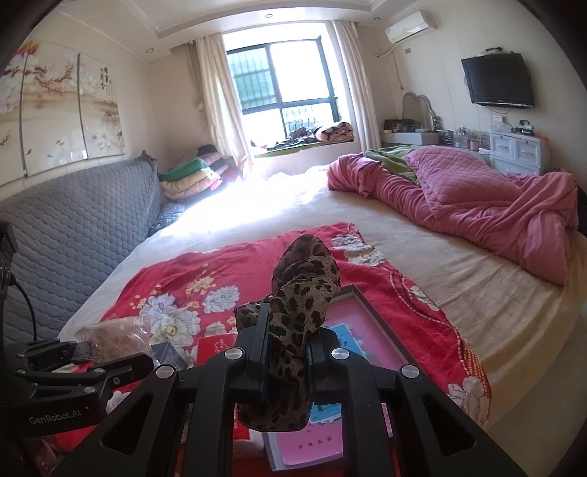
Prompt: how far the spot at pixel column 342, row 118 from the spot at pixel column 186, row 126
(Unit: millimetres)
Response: 2430 mm

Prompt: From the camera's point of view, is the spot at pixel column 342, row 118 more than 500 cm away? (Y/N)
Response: N

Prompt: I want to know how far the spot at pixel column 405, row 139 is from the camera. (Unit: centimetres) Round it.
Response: 232 cm

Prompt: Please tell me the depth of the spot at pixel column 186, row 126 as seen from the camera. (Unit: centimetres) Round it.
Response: 240 cm

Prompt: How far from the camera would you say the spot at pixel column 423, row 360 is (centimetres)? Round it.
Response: 28 cm

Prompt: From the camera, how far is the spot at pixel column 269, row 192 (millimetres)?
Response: 1496 mm

